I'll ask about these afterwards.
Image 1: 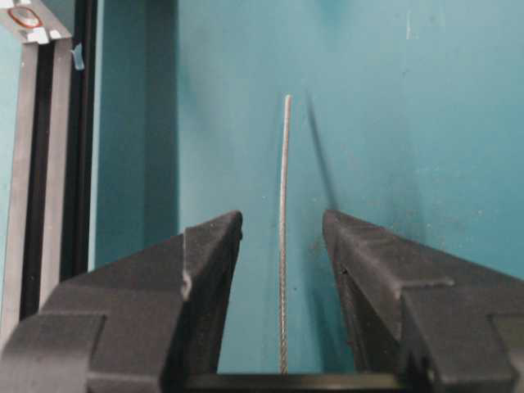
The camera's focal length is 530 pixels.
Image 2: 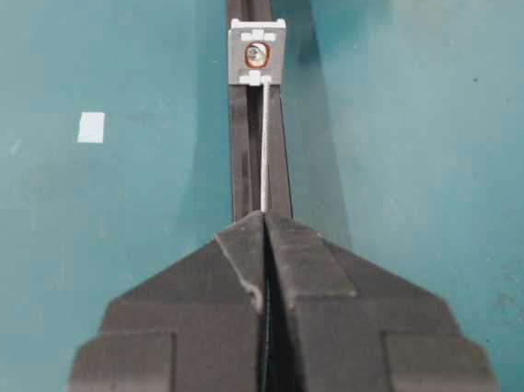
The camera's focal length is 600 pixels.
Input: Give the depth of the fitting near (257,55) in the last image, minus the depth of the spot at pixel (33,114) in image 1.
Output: 34 millimeters
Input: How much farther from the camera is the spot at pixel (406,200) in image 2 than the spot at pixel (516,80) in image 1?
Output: 47 millimeters
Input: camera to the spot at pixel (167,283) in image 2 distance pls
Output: Around 101 millimeters
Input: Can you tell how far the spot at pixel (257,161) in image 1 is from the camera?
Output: Around 209 millimeters
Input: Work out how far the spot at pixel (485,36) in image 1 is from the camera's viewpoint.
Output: Around 209 millimeters
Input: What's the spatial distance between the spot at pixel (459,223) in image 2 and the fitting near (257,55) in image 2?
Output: Around 106 millimeters
